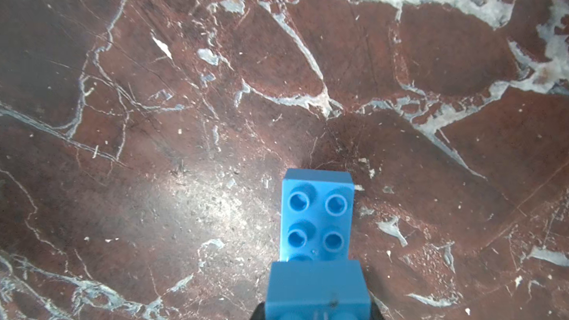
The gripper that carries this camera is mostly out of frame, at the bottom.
Q1. Please report the distance between the fingertips and the blue brick @ (317,193). (in cm) Format: JSON
A1. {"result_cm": 4.4}

